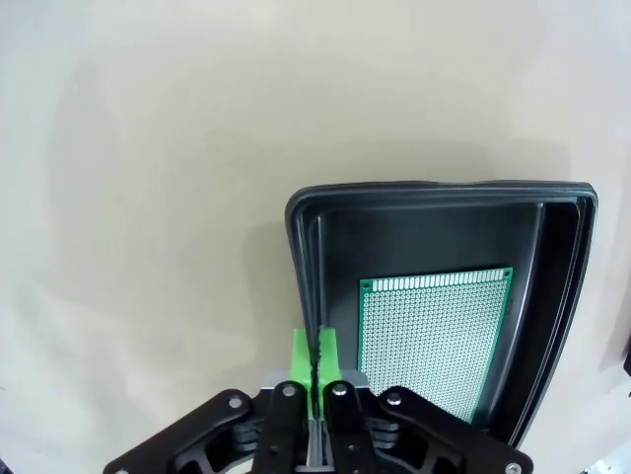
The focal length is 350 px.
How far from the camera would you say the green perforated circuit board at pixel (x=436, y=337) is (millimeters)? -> 173
